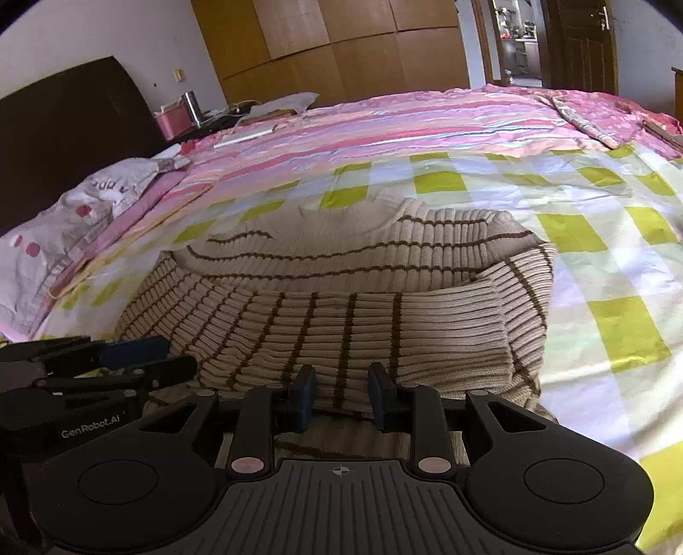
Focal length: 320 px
1. From the camera, how far is the pink striped quilt at (384, 124)?
The pink striped quilt at (384, 124) sits about 628 mm away.
2. If I'm looking through this camera, how far away is point (269, 235)?
About 320 mm from the camera.
3. What's the camera depth reading for point (530, 82)?
Close to 3117 mm.
4. How much distance separates the camera from point (392, 369)?
Around 164 mm.
5. Do you think point (529, 232) or point (574, 336) is closer to the camera?
Should be point (574, 336).
6. Find the depth of point (338, 82).
Point (338, 82) sits about 1786 mm away.
7. What is the distance between point (164, 177) and the pink striped quilt at (384, 124), measured point to point?
Somewhere around 593 mm.
8. What's the distance to point (164, 177) from the camera position?
Estimated at 737 mm.
